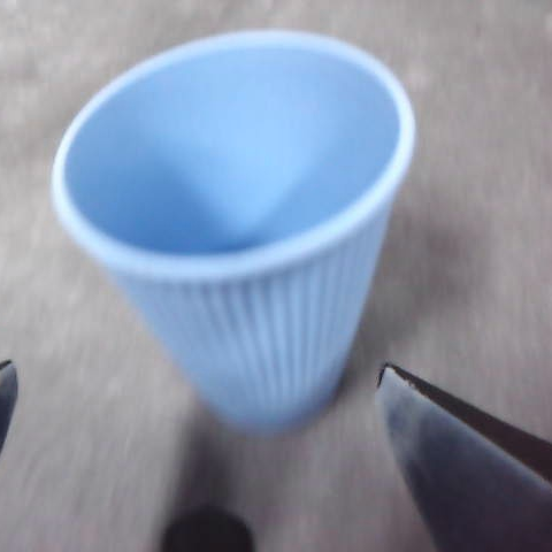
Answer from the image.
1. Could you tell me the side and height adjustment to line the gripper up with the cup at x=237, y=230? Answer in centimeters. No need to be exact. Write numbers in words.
one centimetre right; two centimetres up
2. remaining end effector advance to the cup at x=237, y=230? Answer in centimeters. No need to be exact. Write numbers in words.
six centimetres
